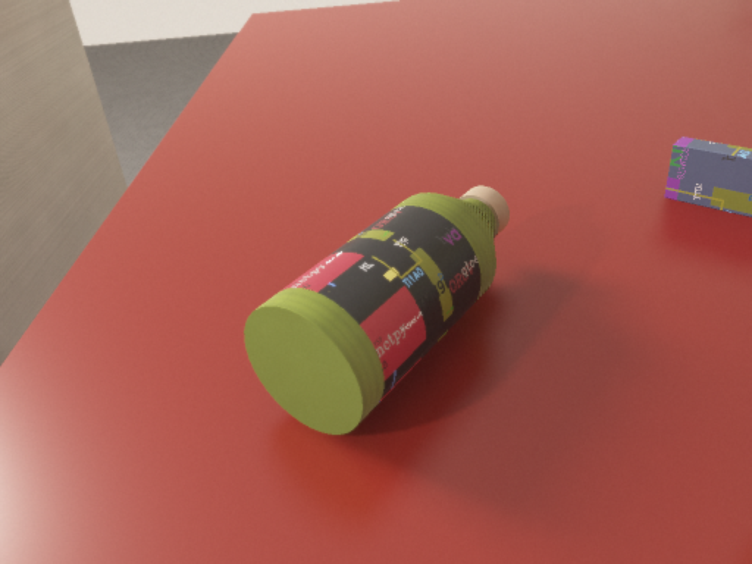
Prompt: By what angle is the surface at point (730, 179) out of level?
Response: 90 deg

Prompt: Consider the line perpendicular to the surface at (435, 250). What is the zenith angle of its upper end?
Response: 40 deg

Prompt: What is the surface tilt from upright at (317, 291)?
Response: 87 deg

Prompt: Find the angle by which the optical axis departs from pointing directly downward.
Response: 57 deg

